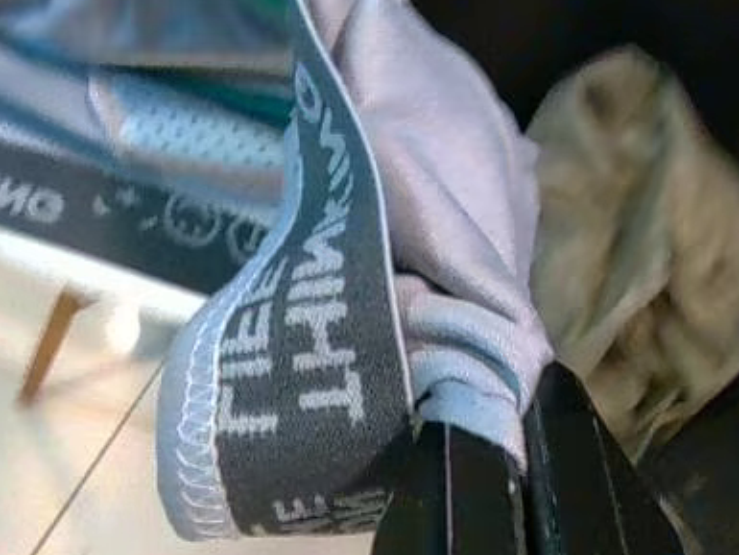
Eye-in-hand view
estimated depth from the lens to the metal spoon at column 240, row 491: Not visible
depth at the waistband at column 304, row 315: 4.0 inches
